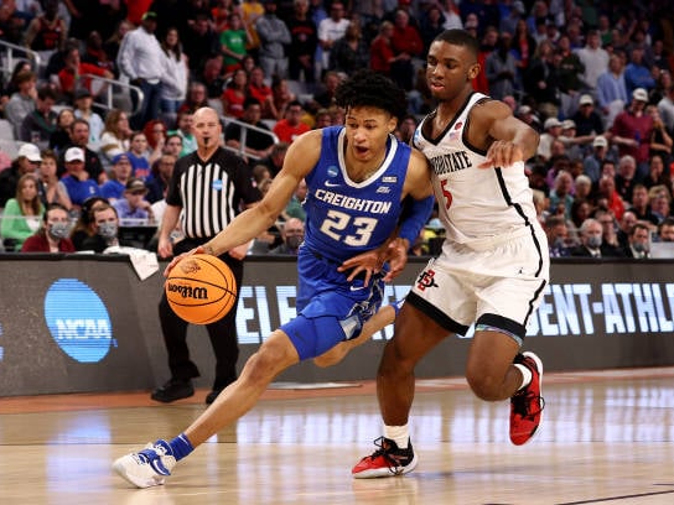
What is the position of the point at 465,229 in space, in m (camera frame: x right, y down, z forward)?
(0.69, -0.12, 7.60)

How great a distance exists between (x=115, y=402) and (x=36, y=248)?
2031mm

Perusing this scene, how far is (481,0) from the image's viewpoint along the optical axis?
26045 mm

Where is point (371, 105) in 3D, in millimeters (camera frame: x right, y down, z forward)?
(172, -741, 7117)

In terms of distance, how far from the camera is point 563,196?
805 inches

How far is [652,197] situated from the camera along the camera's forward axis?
2104cm

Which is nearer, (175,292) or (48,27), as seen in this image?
(175,292)

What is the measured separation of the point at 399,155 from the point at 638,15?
2425 cm

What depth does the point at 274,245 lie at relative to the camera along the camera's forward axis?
15.8 m

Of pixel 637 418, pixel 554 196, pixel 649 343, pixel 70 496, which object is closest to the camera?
pixel 70 496

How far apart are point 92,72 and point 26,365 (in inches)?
324

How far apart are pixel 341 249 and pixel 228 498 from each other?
5.35 feet

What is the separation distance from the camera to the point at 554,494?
645cm

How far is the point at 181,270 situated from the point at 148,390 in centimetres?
558

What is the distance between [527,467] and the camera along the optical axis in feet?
24.8

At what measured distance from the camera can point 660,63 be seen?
29.0 meters

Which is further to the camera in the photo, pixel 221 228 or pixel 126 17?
pixel 126 17

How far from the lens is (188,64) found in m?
21.4

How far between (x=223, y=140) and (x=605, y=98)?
9452 millimetres

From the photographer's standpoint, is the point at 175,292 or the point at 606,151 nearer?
the point at 175,292

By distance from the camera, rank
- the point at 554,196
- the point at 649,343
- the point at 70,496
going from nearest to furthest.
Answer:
the point at 70,496 → the point at 649,343 → the point at 554,196

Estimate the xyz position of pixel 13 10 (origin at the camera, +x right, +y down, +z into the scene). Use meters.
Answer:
(-4.30, -3.22, 18.74)

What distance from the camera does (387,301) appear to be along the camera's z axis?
13867 mm
